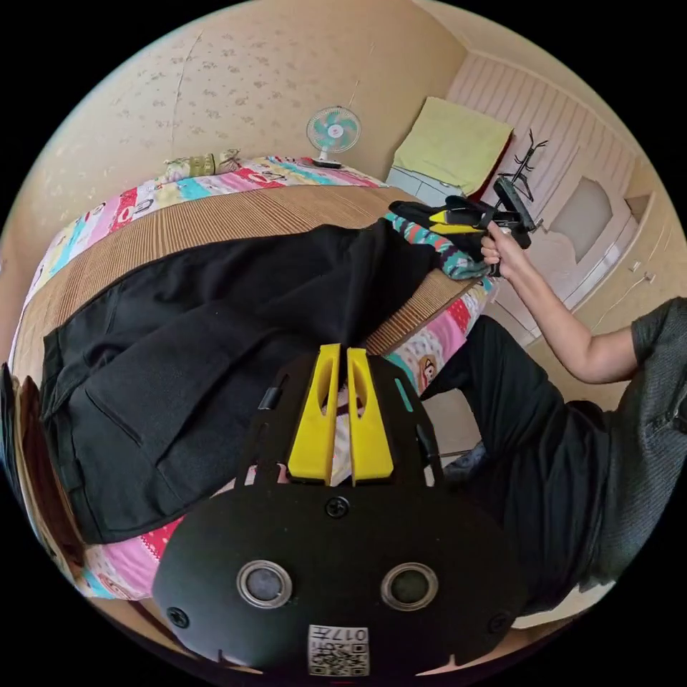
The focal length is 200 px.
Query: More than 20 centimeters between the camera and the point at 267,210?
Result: yes
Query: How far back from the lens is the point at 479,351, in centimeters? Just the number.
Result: 48
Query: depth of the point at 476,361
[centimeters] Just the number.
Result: 48
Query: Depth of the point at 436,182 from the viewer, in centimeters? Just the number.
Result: 133
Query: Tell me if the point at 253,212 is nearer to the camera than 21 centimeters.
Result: no
